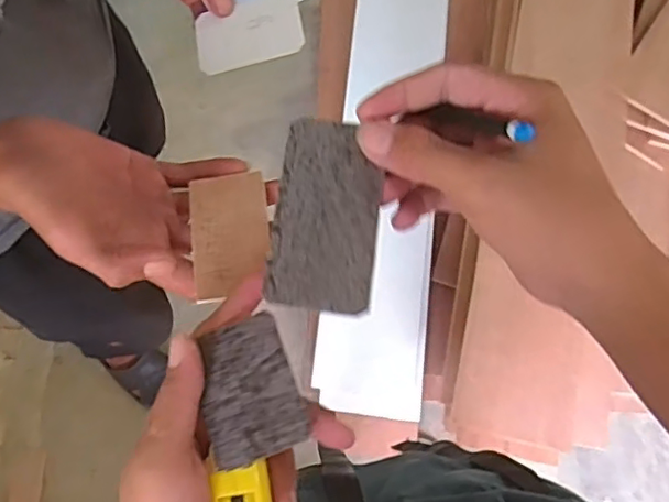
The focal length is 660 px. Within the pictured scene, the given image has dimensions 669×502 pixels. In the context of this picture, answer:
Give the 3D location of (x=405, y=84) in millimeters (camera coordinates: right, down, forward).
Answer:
(33, -80, 319)

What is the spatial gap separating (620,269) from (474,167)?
72mm

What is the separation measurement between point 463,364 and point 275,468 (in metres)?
1.002

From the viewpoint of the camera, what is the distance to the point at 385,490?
1.479ft

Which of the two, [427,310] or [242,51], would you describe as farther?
[427,310]

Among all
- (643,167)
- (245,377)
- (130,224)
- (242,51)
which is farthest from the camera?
(643,167)

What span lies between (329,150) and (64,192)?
0.133m

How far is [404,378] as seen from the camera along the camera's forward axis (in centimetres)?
136.4

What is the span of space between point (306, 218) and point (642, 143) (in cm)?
145.6

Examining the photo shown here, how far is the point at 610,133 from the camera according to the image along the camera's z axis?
1490mm

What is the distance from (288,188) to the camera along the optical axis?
316 mm

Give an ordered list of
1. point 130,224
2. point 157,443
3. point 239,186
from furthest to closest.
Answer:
point 239,186
point 130,224
point 157,443

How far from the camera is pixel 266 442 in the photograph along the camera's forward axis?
0.305 meters

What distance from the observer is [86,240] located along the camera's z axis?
314 mm

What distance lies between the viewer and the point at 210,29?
46.9 cm

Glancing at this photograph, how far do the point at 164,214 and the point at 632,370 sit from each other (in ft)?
0.846

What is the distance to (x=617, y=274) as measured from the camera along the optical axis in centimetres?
28.2

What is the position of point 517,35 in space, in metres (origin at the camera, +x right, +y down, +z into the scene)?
(0.384, -0.457, 1.438)

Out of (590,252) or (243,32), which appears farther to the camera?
(243,32)

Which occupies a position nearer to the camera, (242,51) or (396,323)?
(242,51)

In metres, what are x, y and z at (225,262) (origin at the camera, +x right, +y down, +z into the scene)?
(-0.061, 0.006, 0.359)

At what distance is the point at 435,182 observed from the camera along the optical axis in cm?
30.1
